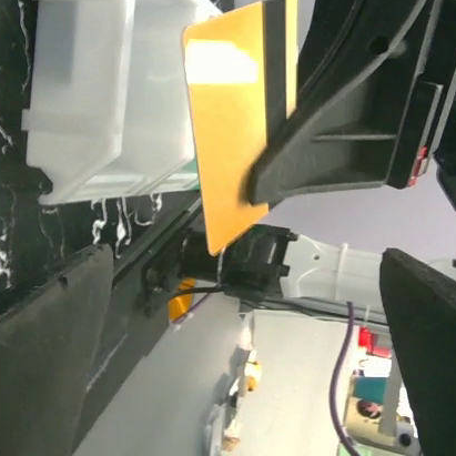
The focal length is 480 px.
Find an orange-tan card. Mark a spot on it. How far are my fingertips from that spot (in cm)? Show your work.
Where the fingertips would meet: pixel (242, 251), depth ≈ 14.9 cm
Orange-tan card: pixel (240, 46), depth ≈ 15.4 cm
Forward = object depth − fingertip depth = 15.4 − 14.9 = 0.5 cm
Right of the fingertips ≈ -0.1 cm
Down from the fingertips ≈ -6.5 cm
Total distance = √(forward² + right² + down²) = √(0.5² + (-0.1)² + (-6.5)²) = 6.5 cm
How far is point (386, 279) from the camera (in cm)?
13.6
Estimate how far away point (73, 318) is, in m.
0.11
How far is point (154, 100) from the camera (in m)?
0.43
